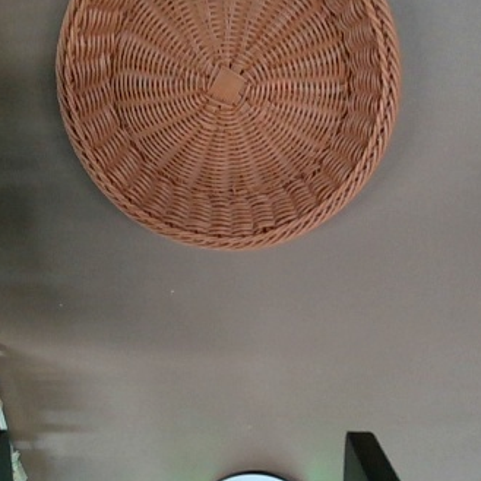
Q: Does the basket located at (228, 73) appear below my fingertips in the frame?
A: no
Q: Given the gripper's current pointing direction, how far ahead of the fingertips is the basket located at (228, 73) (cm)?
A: 38 cm
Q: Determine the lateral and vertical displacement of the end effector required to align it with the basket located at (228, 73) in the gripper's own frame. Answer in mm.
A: 18 mm to the right / 159 mm up
